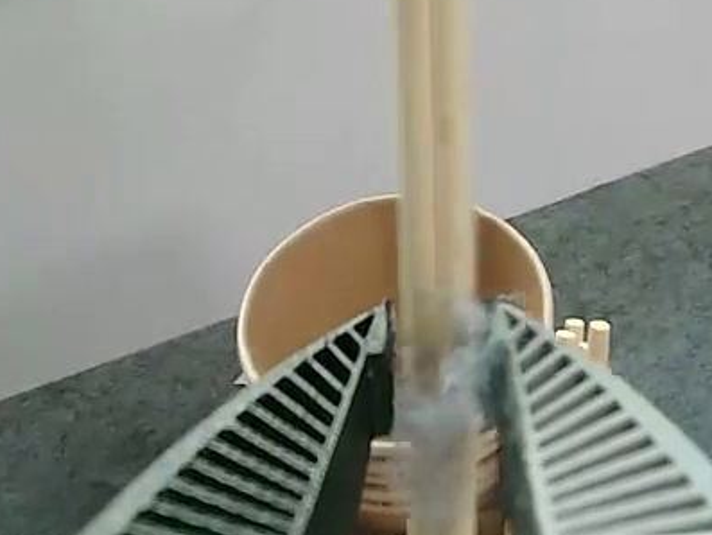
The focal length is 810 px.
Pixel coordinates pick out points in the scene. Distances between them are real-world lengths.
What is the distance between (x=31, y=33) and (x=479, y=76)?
207 mm

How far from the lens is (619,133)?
1.518 ft

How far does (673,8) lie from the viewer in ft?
1.382

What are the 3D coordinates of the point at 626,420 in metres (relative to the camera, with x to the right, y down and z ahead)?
(0.033, 0.019, 0.099)

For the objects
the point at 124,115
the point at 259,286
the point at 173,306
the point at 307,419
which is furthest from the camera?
the point at 173,306

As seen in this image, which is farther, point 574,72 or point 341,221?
point 574,72

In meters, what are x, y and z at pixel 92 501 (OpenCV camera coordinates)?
(-0.115, 0.103, 0.385)

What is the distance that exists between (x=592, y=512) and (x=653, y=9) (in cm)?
39.4

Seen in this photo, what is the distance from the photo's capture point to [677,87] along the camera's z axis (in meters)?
0.455

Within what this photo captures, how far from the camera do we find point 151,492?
9.4 cm

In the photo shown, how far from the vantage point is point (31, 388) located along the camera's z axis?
44.1 centimetres

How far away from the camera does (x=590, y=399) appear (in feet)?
0.344

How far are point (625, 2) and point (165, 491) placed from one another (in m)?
0.390

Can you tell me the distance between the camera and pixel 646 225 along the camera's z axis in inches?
17.75

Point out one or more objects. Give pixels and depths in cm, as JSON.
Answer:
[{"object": "tan paper cup", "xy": [316, 284], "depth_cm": 22.9}]

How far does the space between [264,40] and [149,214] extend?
0.102m

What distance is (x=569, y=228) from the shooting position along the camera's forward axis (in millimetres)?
460

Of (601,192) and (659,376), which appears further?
(601,192)
